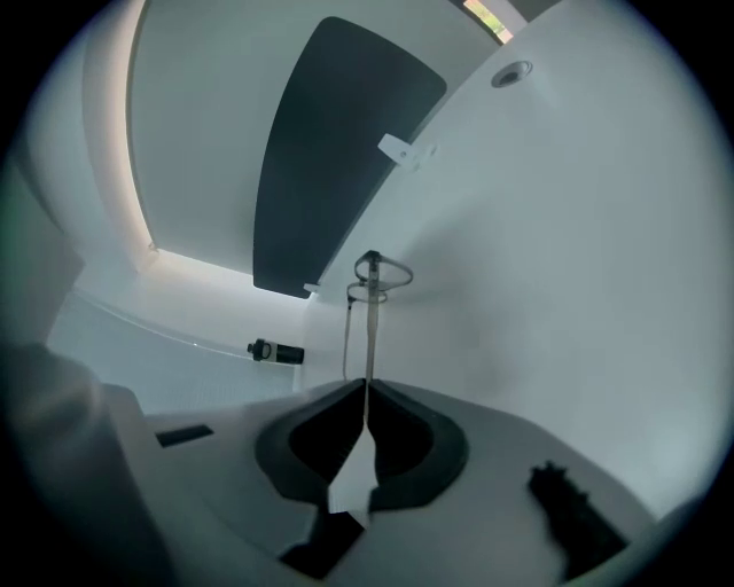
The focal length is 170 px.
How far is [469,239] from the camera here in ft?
0.49

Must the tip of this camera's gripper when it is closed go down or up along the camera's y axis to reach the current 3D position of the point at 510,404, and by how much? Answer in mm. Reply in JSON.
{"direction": "down", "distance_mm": 28}

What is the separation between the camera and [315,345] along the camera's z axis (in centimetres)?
54.5

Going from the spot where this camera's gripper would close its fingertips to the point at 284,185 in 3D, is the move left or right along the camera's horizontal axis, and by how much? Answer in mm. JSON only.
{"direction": "left", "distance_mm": 178}

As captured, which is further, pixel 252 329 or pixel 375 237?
pixel 252 329

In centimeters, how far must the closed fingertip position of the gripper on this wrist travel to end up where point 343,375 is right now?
26.0

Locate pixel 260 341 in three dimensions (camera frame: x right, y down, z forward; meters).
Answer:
(-0.391, 0.183, 0.559)

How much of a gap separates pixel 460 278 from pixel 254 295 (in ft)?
3.31

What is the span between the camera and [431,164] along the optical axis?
216 mm

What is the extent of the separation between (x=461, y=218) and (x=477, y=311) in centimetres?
9.9

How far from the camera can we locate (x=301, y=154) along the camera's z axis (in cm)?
27.6

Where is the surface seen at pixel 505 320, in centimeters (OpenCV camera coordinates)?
(10.5, 2.2, 11.0)

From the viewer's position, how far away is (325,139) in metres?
0.26

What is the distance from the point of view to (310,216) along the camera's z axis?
15.95 inches

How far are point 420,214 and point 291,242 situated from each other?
1.267ft

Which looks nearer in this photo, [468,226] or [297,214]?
[468,226]

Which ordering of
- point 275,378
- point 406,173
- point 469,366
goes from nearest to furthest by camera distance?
point 469,366 < point 406,173 < point 275,378

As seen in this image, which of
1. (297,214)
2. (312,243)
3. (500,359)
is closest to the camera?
(500,359)

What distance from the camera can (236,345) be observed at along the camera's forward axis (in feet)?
2.38

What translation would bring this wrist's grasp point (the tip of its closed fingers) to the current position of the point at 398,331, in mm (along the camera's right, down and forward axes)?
(46, -1, 109)

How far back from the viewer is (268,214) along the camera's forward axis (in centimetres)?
38.3

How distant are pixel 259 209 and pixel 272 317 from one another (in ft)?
2.16

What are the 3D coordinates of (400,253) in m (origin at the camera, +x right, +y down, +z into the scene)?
(0.048, -0.054, 0.246)

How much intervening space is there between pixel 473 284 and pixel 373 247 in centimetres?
22.1

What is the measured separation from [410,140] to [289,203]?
0.30 m

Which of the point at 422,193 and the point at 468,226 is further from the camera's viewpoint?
the point at 422,193

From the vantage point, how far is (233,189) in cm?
46.9
